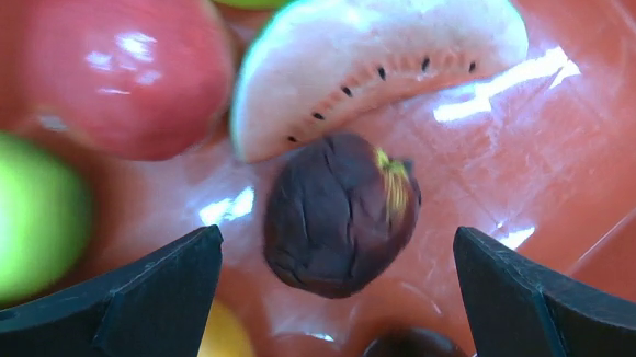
Scanning the image column by column from left to right, which do you reach first, the red fruit at (120, 62) or the wrinkled dark plum?
=> The red fruit.
After a quarter turn clockwise, is the red fruit at (120, 62) above or below the wrinkled dark plum?
=> Above.
Reading the picture downward from its upper edge, which comes last, the red fruit at (120, 62) or the wrinkled dark plum?
=> The wrinkled dark plum.
